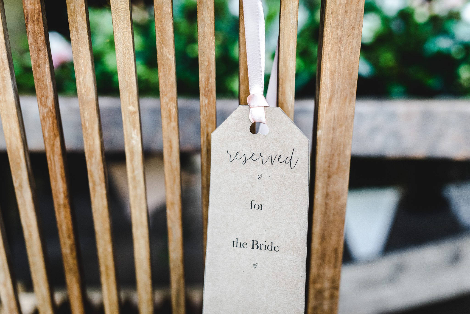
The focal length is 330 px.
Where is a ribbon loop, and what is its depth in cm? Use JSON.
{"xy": [257, 108], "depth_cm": 18.5}
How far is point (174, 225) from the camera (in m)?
0.227
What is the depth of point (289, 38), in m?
0.193
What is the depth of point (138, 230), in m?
0.230
